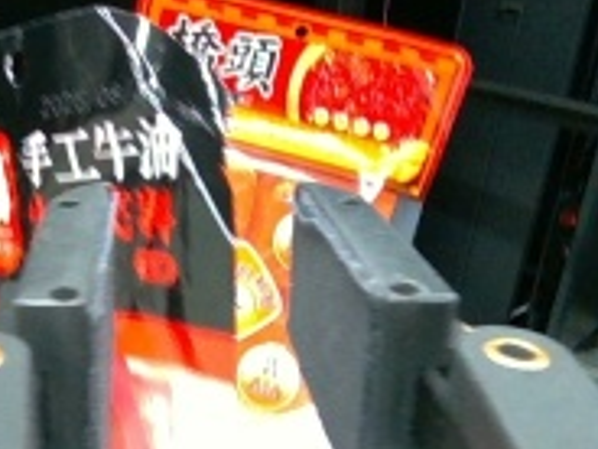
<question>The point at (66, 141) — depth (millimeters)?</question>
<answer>~149 millimeters</answer>
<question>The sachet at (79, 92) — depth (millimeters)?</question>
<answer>~147 millimeters</answer>
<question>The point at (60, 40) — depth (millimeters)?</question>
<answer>~147 millimeters</answer>
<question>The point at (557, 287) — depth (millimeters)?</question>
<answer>~1719 millimeters</answer>
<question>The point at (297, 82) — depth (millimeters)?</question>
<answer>~414 millimeters</answer>
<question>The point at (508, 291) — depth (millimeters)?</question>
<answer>~1767 millimeters</answer>
